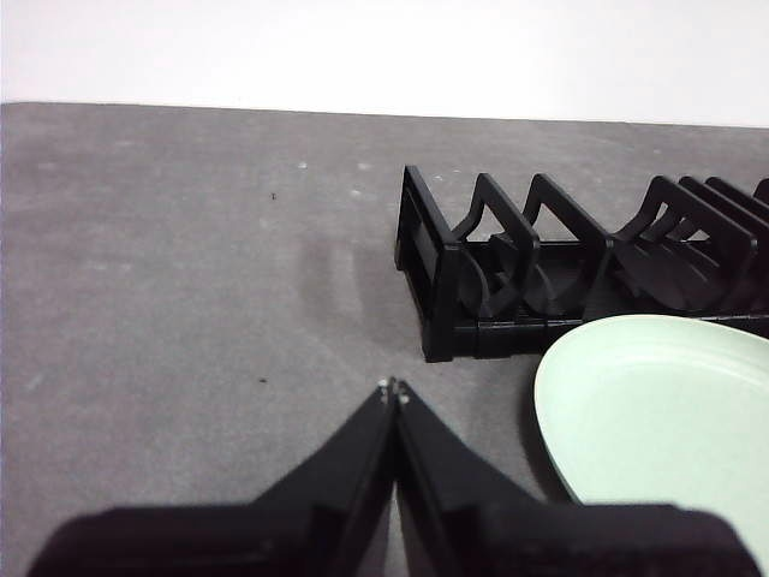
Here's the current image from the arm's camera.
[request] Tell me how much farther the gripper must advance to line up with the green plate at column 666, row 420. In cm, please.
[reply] 14.3 cm
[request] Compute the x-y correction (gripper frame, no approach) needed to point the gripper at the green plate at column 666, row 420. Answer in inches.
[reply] 5.9 in to the right, 4.0 in down
